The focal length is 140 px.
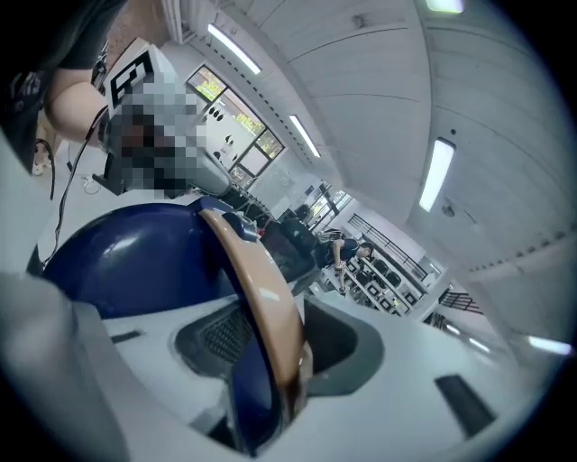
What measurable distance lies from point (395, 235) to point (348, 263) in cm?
583.2

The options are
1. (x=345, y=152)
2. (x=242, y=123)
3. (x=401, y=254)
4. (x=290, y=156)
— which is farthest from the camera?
(x=401, y=254)

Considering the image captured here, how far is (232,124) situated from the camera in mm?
3172

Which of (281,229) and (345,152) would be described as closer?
(281,229)

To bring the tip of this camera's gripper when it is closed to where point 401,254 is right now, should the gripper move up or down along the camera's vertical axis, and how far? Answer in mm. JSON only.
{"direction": "down", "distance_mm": 1273}

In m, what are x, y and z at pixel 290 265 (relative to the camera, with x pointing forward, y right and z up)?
(1.074, 0.072, -0.290)

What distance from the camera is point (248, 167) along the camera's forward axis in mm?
4276

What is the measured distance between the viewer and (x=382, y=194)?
2623 millimetres

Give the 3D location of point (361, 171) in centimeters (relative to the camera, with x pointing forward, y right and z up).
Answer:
(262.2, 177.0, 127.8)

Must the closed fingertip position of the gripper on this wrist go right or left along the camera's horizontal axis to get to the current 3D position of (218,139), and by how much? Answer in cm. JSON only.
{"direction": "left", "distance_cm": 179.5}

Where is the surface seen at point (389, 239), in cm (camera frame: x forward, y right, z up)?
(622.5, 578.0, -53.0)

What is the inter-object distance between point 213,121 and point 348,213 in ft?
24.635

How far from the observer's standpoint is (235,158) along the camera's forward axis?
388.8 centimetres

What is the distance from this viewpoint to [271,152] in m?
4.250

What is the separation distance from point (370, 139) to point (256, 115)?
325.5cm

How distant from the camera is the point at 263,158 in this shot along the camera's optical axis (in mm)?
4291

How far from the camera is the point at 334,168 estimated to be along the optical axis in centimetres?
333.0

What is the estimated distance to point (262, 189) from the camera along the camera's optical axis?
465.9cm

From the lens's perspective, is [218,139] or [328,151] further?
[218,139]

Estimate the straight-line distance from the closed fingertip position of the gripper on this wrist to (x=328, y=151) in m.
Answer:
3.343

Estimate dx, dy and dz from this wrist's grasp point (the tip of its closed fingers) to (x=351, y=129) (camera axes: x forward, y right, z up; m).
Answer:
(1.716, 1.162, 1.724)

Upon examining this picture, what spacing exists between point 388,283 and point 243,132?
514.5cm

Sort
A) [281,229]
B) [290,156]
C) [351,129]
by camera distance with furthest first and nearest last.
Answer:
[290,156], [351,129], [281,229]

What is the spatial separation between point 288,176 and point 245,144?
5.931ft

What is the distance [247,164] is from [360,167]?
133.06 inches

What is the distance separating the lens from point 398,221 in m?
2.613
